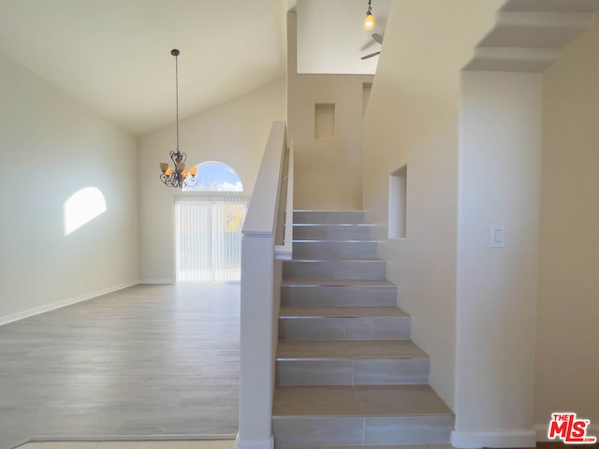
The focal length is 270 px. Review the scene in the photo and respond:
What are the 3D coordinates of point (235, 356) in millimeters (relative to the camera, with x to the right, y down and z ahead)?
(-623, 1287, 2619)

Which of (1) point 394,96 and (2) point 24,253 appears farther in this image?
(2) point 24,253

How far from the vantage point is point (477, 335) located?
1.49 m

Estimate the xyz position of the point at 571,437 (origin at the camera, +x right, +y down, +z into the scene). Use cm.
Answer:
(156, 122, 155)

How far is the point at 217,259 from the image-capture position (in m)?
6.45

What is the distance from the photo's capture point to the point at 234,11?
4.03 meters

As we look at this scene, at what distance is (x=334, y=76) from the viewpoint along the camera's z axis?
15.5ft

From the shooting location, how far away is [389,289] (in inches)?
92.3

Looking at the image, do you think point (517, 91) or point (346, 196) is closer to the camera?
point (517, 91)

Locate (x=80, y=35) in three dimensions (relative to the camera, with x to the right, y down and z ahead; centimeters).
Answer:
(-286, -247, 351)

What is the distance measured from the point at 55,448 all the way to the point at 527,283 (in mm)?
2839

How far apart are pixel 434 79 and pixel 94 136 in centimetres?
581

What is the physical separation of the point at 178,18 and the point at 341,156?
3.12m

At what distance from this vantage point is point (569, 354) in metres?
1.61

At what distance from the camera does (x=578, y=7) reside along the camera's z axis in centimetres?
117

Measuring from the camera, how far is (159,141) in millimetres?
6359

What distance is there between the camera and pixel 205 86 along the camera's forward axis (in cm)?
553

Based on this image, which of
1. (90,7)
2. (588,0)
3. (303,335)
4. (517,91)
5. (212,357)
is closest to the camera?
(588,0)

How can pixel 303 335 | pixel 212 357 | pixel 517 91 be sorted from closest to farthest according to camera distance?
1. pixel 517 91
2. pixel 303 335
3. pixel 212 357

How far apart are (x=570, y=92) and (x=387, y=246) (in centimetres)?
161

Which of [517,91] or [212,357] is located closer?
[517,91]

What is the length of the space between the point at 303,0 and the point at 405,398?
5594 mm

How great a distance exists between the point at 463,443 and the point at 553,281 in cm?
107
